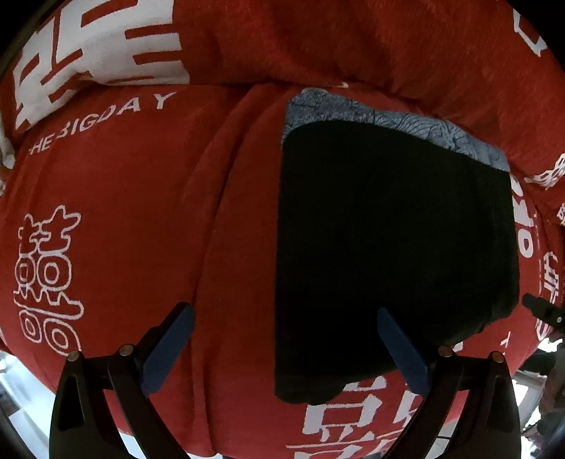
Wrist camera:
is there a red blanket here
yes
